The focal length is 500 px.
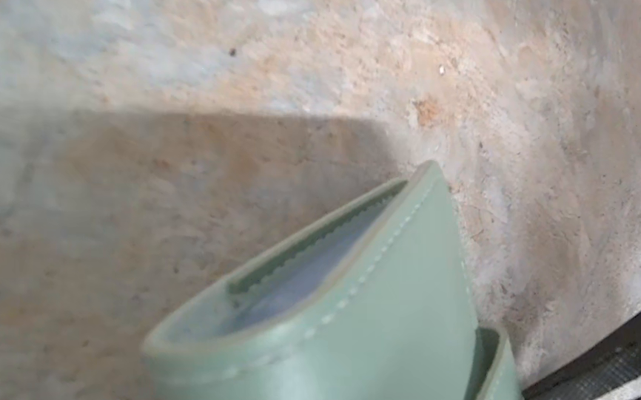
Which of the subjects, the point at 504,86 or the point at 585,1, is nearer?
the point at 504,86

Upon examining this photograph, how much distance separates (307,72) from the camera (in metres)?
0.106

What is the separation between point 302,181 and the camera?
0.103 m

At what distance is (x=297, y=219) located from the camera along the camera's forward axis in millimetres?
102

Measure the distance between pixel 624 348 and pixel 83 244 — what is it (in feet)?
0.385

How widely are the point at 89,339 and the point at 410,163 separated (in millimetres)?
73

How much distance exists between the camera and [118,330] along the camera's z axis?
8.3 centimetres

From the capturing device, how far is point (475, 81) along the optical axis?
0.136m

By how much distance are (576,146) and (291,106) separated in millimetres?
114

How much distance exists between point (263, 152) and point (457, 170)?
2.15 inches

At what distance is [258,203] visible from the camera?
0.098 m

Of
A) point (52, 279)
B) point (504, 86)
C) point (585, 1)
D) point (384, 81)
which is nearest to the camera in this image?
point (52, 279)

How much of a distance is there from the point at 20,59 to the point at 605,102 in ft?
0.592

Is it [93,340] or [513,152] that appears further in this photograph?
[513,152]

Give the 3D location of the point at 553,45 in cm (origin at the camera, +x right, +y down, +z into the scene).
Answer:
(7.8, -4.8, 16.0)

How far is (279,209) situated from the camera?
10.0 centimetres

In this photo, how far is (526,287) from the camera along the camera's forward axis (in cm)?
14.3

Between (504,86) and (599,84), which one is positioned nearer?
(504,86)

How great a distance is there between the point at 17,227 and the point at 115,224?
1.2 cm

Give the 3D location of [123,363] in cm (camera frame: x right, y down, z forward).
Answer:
(-3.0, 2.4, 8.3)

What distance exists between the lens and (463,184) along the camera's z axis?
0.130m

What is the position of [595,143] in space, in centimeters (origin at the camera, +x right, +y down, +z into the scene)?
(10.3, -2.0, 17.3)

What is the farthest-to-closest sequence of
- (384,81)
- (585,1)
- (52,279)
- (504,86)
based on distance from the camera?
(585,1)
(504,86)
(384,81)
(52,279)
